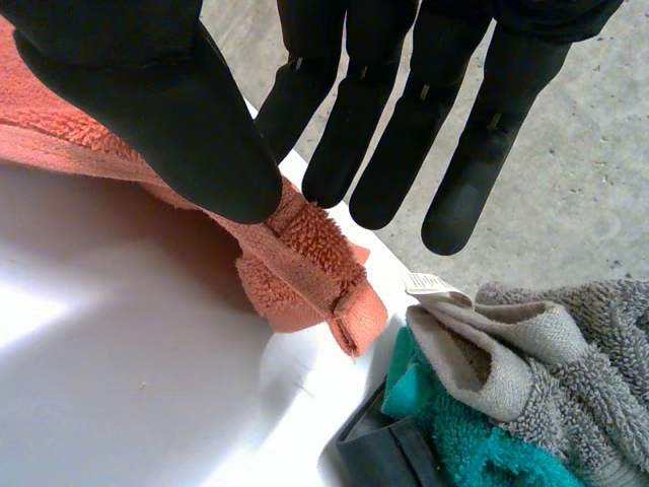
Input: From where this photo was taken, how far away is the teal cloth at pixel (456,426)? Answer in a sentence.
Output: I'd say 17.3 cm.
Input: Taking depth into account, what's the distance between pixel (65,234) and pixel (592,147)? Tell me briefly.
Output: Straight line: 57.0 cm.
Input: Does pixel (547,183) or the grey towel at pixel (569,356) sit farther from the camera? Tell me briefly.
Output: Pixel (547,183), I'd say.
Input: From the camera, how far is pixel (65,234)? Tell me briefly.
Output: Estimated at 18.9 cm.
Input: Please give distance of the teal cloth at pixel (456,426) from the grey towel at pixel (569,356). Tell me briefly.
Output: Straight line: 5.5 cm.
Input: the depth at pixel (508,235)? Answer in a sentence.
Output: It's roughly 55.1 cm from the lens.
